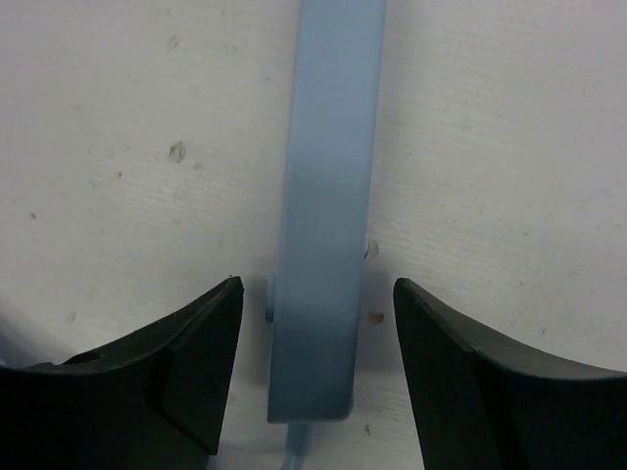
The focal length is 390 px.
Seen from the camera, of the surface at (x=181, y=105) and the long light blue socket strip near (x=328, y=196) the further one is the surface at (x=181, y=105).
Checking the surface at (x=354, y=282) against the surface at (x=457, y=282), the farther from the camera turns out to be the surface at (x=457, y=282).
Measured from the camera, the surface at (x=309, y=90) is 0.123 m away.
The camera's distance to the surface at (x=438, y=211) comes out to 0.158 m.
